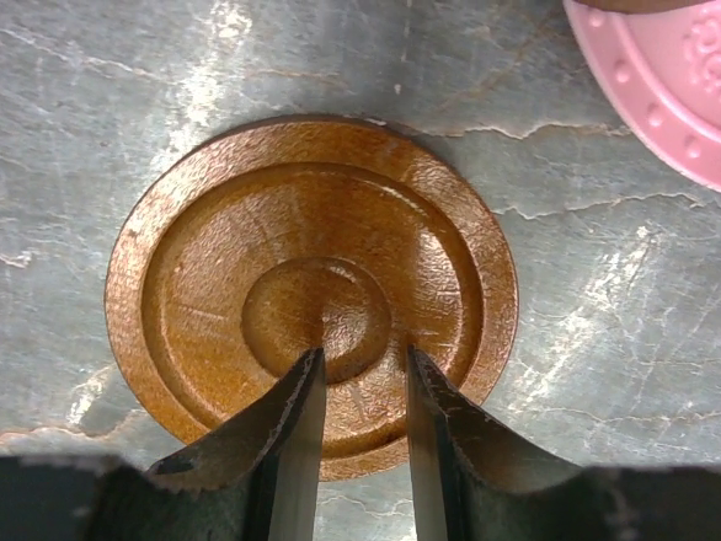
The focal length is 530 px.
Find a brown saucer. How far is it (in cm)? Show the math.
Pixel: (309, 239)
Endpoints: (117, 241), (509, 346)
Size in the image = √((509 − 117)² + (346 − 241)²) = 406 px
Physical size ≈ 11.1 cm
Distance = focal length × physical size ÷ size in the image = 530 × 11.1 ÷ 406 = 14.5 cm
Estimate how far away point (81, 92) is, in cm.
12.3
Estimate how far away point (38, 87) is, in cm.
12.1
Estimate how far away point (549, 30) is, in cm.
12.4
